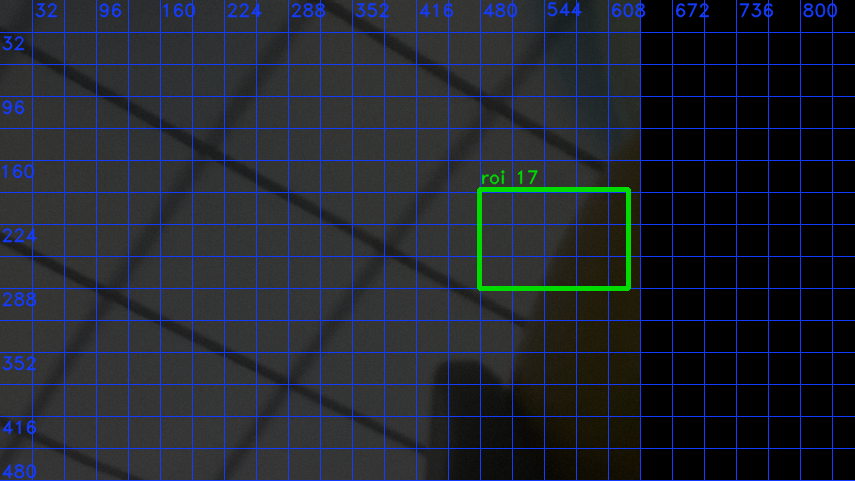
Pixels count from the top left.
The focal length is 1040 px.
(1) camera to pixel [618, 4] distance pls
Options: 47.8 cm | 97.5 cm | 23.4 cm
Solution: 23.4 cm
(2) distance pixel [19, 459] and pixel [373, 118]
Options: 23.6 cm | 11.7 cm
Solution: 11.7 cm
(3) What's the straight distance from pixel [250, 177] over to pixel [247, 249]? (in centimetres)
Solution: 1.7 cm.
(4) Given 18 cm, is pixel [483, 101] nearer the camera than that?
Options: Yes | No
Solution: No
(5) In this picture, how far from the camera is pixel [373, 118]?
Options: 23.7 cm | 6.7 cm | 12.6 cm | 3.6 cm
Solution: 23.7 cm
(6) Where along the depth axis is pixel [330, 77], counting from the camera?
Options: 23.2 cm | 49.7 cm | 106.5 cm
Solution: 23.2 cm
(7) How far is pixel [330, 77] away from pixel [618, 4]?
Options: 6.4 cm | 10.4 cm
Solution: 6.4 cm
